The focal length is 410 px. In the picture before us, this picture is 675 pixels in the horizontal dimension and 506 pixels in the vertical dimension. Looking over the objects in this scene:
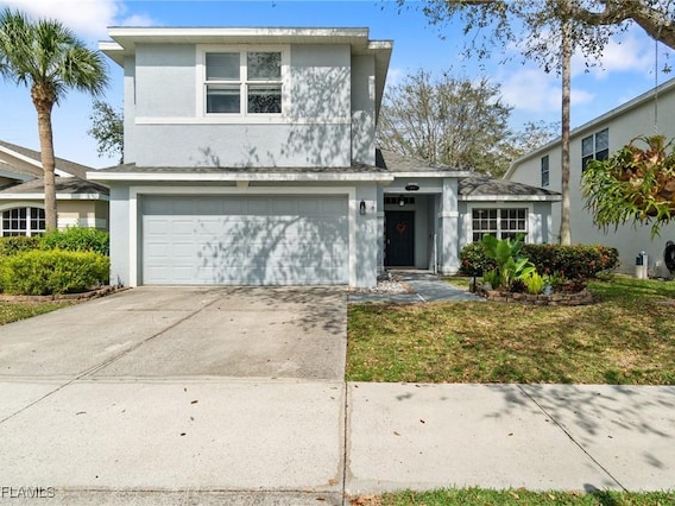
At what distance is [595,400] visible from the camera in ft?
13.1

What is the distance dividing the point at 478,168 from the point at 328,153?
22.2m

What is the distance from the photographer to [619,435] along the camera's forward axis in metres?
3.31

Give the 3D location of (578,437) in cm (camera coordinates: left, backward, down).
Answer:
(-199, -327, 152)

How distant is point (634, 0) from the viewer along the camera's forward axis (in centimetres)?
699

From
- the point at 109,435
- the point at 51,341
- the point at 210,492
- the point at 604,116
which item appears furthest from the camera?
the point at 604,116

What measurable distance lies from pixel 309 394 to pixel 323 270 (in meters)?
6.65

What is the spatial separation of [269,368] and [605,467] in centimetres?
341

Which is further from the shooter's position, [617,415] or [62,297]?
[62,297]

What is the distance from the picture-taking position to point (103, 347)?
5.70m

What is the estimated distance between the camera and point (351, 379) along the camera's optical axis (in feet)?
15.0

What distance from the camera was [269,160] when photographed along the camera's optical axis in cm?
1082

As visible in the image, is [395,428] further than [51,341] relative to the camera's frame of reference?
No

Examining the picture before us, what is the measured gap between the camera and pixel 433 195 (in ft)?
49.8

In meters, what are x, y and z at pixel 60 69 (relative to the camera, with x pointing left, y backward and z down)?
(8.42, -12.69, -5.58)

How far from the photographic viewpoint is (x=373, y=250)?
407 inches

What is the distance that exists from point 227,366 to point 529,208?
13325mm

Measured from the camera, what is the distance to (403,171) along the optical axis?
45.7 feet

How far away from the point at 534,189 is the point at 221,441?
49.2ft

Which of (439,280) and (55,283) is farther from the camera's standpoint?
(439,280)

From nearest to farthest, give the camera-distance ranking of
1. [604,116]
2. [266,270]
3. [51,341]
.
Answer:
1. [51,341]
2. [266,270]
3. [604,116]

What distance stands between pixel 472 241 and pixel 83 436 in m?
13.9

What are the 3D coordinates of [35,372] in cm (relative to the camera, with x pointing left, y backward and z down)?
(346, -480, 137)
